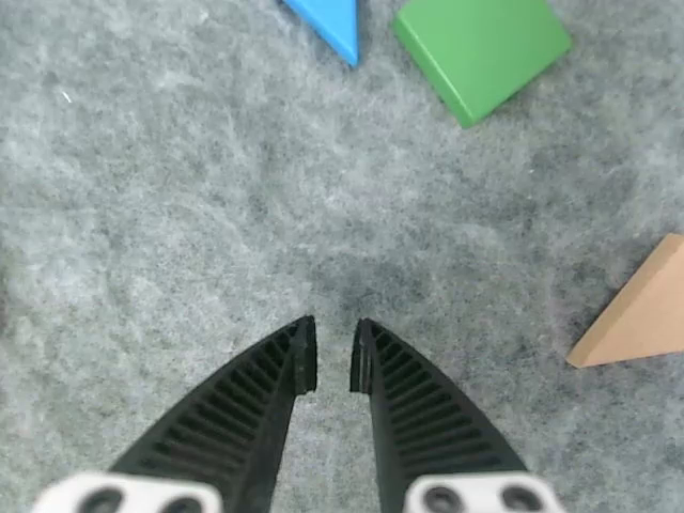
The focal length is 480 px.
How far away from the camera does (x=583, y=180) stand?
0.142m

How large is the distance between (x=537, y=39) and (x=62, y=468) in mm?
180

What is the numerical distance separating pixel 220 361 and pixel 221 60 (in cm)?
8.4

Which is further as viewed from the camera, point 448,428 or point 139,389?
point 139,389

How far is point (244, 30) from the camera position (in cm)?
13.0

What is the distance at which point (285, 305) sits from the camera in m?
0.141

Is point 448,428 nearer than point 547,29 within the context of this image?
Yes

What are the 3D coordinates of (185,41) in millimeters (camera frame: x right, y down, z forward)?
(-45, -58, 130)

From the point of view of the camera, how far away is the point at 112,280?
0.446 ft

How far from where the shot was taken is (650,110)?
5.56 inches

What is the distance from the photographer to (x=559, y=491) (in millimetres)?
154

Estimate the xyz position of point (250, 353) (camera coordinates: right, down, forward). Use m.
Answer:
(-0.023, 0.022, 0.109)

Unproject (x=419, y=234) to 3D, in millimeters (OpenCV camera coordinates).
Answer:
(20, -7, 141)

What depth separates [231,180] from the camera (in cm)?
13.5

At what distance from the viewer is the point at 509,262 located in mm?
144

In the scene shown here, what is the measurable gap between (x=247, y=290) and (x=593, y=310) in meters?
0.105

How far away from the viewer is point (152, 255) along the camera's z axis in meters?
0.136

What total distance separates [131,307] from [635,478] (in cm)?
16.5

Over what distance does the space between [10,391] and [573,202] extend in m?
0.172

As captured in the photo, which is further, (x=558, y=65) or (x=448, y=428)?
(x=558, y=65)

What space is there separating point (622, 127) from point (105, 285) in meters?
0.155
